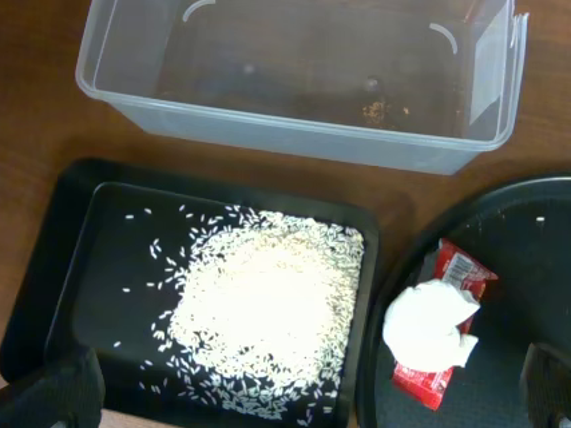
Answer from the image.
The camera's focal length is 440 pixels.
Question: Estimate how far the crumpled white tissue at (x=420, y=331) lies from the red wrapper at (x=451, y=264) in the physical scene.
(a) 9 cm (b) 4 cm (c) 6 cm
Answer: c

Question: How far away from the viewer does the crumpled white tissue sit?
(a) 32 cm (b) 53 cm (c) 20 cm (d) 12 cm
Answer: a

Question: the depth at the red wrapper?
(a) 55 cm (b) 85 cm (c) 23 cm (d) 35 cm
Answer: d

